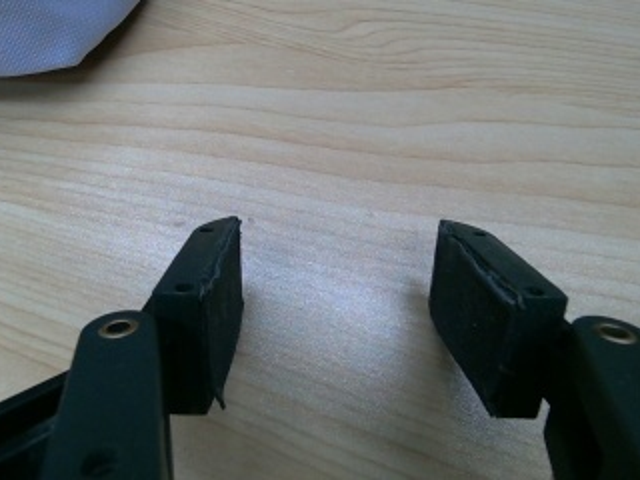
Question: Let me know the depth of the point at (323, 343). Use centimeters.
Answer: approximately 10.7 centimeters

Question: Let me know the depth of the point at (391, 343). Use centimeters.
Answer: approximately 10.8 centimeters

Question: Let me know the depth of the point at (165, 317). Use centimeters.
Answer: approximately 6.8 centimeters

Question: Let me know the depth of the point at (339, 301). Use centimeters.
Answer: approximately 11.2 centimeters

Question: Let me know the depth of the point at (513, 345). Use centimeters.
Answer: approximately 7.1 centimeters

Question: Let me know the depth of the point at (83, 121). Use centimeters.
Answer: approximately 13.7 centimeters

